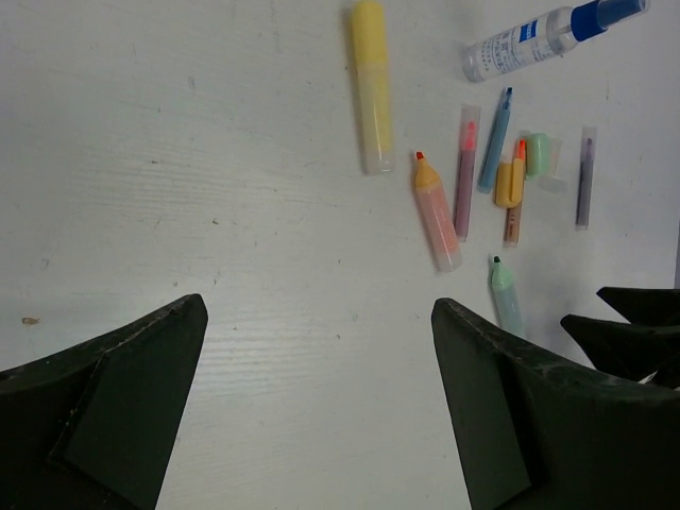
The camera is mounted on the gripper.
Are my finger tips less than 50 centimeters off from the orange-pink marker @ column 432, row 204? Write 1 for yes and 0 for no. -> 1
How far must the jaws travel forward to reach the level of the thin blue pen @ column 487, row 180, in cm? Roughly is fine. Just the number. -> 21
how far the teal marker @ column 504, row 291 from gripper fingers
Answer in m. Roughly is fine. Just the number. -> 0.30
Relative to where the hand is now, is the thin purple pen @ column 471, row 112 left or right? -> right
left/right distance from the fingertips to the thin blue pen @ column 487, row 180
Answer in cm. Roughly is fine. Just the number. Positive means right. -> 14
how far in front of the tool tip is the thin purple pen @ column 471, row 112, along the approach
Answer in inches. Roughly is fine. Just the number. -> 10
